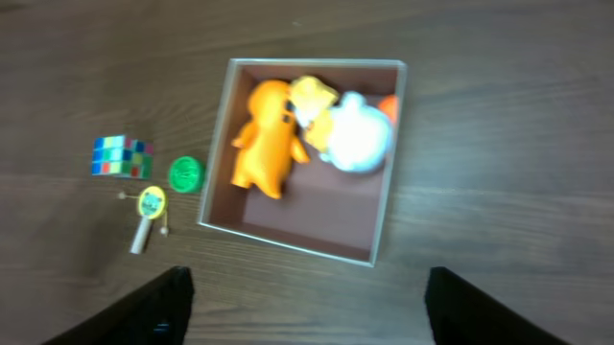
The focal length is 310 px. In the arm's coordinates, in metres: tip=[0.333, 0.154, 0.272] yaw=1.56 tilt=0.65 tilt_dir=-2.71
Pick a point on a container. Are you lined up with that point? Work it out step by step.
Container: pixel (322, 221)
Where the gripper would land if it went straight down: (372, 240)
Offset right in the image ~ -0.070 m
Offset up in the image ~ 0.015 m
Image right, in the arm's axes = (cos(yaw), sin(yaw)) = (cos(1.56), sin(1.56)) = (0.011, 1.000)
Image up, in the arm's axes = (-sin(yaw), cos(yaw)) = (-1.000, 0.011)
Move = offset right * image right + offset up * image up = -0.070 * (0.011, 1.000) + 0.015 * (-1.000, 0.011) = (-0.016, -0.070) m
Goal = tip + move = (0.333, 0.154) + (-0.016, -0.070) = (0.317, 0.084) m
Length of the move = sqrt((-0.016)**2 + (-0.070)**2) = 0.072 m
Lined up (within 0.02 m)? 0.072 >= 0.02, so no
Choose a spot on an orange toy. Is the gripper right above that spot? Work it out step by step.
Orange toy: pixel (267, 142)
Where the gripper would land if it went straight down: (372, 240)
Offset right in the image ~ -0.120 m
Offset up in the image ~ 0.106 m
Image right, in the arm's axes = (cos(yaw), sin(yaw)) = (cos(1.56), sin(1.56)) = (0.011, 1.000)
Image up, in the arm's axes = (-sin(yaw), cos(yaw)) = (-1.000, 0.011)
Move = offset right * image right + offset up * image up = -0.120 * (0.011, 1.000) + 0.106 * (-1.000, 0.011) = (-0.107, -0.119) m
Goal = tip + move = (0.333, 0.154) + (-0.107, -0.119) = (0.226, 0.035) m
Length of the move = sqrt((-0.107)**2 + (-0.119)**2) = 0.160 m
Lined up (within 0.02 m)? 0.160 >= 0.02, so no
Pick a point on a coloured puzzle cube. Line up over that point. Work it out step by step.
Coloured puzzle cube: pixel (122, 153)
Where the gripper would land if it went straight down: (372, 240)
Offset right in the image ~ -0.351 m
Offset up in the image ~ 0.109 m
Image right, in the arm's axes = (cos(yaw), sin(yaw)) = (cos(1.56), sin(1.56)) = (0.011, 1.000)
Image up, in the arm's axes = (-sin(yaw), cos(yaw)) = (-1.000, 0.011)
Move = offset right * image right + offset up * image up = -0.351 * (0.011, 1.000) + 0.109 * (-1.000, 0.011) = (-0.113, -0.350) m
Goal = tip + move = (0.333, 0.154) + (-0.113, -0.350) = (0.220, -0.196) m
Length of the move = sqrt((-0.113)**2 + (-0.350)**2) = 0.368 m
Lined up before moving (within 0.02 m)? 0.368 >= 0.02, so no
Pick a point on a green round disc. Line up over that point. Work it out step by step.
Green round disc: pixel (186, 172)
Where the gripper would land if it went straight down: (372, 240)
Offset right in the image ~ -0.264 m
Offset up in the image ~ 0.082 m
Image right, in the arm's axes = (cos(yaw), sin(yaw)) = (cos(1.56), sin(1.56)) = (0.011, 1.000)
Image up, in the arm's axes = (-sin(yaw), cos(yaw)) = (-1.000, 0.011)
Move = offset right * image right + offset up * image up = -0.264 * (0.011, 1.000) + 0.082 * (-1.000, 0.011) = (-0.085, -0.263) m
Goal = tip + move = (0.333, 0.154) + (-0.085, -0.263) = (0.248, -0.109) m
Length of the move = sqrt((-0.085)**2 + (-0.263)**2) = 0.276 m
Lined up before moving (within 0.02 m)? 0.276 >= 0.02, so no
